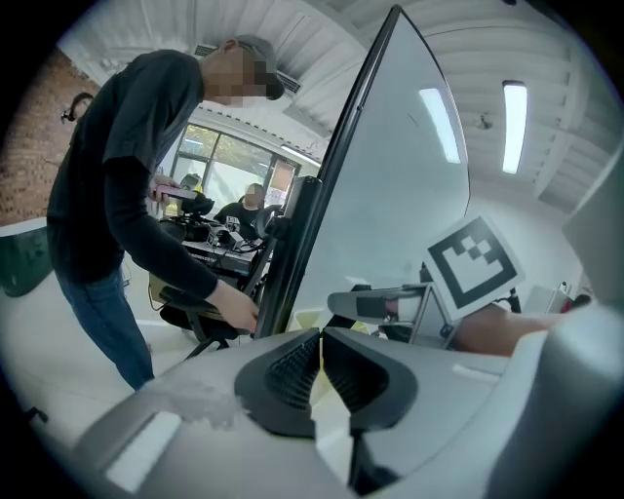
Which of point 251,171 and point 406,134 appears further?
point 251,171

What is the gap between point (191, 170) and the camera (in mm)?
2631

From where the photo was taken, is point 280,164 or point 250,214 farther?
point 280,164

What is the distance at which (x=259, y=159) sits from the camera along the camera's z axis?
319.6 centimetres

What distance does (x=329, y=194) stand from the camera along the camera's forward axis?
154 millimetres

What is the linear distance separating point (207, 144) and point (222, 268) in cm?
382.3

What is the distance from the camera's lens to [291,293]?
17.5 cm

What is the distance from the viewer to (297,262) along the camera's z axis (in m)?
0.161

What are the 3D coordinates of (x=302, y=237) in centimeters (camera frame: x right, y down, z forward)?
(-1.1, -1.3, 15.2)

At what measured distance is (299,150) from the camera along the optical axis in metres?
3.227

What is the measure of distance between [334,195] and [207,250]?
2.235 ft

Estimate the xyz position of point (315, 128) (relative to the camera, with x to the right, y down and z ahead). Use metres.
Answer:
(0.040, -2.555, 2.570)

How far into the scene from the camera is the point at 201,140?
8.109 ft

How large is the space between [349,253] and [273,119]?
11.874 feet

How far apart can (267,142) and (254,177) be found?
943 millimetres

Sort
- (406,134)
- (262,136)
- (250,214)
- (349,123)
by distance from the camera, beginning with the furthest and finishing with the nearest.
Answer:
(262,136) > (250,214) > (406,134) > (349,123)

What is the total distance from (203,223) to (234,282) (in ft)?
1.252

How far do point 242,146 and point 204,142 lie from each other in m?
0.935

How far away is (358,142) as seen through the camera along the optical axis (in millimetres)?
150

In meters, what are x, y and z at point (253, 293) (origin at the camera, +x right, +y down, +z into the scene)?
(-0.322, 0.236, 0.734)

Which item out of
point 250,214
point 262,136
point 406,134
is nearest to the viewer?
point 406,134

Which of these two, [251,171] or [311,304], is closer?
[311,304]

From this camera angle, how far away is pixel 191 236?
0.619 meters
